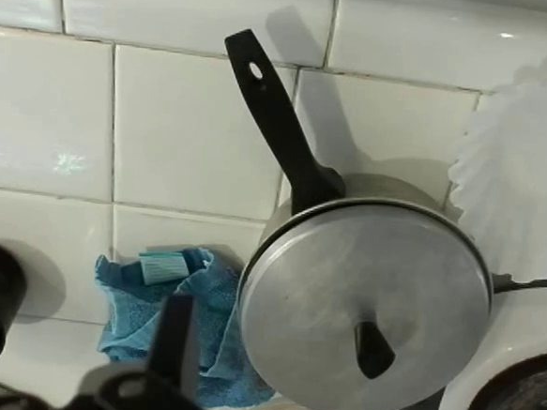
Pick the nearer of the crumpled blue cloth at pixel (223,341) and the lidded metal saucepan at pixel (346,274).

lidded metal saucepan

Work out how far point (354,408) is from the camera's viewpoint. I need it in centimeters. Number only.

45.7

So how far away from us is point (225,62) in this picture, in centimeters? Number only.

41.6

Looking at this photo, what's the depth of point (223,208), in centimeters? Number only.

46.9

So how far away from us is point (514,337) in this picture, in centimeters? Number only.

47.4

